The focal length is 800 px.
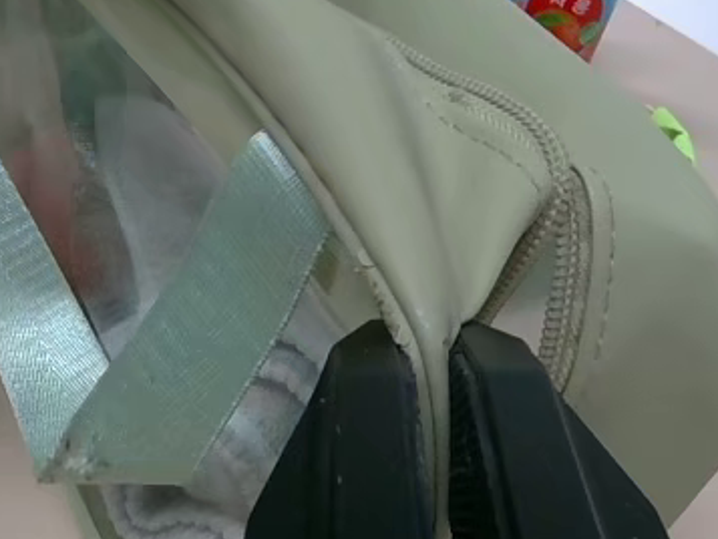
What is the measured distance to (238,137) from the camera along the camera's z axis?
11.7cm

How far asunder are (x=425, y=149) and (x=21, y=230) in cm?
13.2

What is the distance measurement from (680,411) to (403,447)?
0.233ft

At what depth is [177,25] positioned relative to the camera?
127mm

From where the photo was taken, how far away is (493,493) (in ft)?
0.223

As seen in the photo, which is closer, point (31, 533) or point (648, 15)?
point (31, 533)

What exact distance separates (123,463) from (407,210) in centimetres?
7.0

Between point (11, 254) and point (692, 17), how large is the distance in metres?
0.621

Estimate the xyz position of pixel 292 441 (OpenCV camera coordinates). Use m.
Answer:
(-0.006, 0.016, 0.074)

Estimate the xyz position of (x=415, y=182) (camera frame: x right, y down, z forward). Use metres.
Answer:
(0.007, -0.011, 0.103)

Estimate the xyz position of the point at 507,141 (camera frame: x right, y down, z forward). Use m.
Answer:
(0.021, -0.018, 0.110)

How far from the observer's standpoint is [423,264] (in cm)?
9.4

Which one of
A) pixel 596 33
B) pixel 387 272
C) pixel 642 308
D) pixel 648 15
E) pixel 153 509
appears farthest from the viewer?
pixel 648 15

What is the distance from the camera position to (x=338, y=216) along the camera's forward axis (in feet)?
0.325

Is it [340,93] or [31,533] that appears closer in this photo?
[340,93]

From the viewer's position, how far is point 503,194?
0.105 metres

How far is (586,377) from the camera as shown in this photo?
112 millimetres

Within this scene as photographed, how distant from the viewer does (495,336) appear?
0.091 m

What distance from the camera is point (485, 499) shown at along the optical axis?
0.228 feet

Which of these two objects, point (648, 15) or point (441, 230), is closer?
point (441, 230)

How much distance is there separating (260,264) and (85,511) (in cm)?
13.6

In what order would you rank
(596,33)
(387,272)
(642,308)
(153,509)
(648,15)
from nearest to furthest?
(387,272), (642,308), (153,509), (596,33), (648,15)
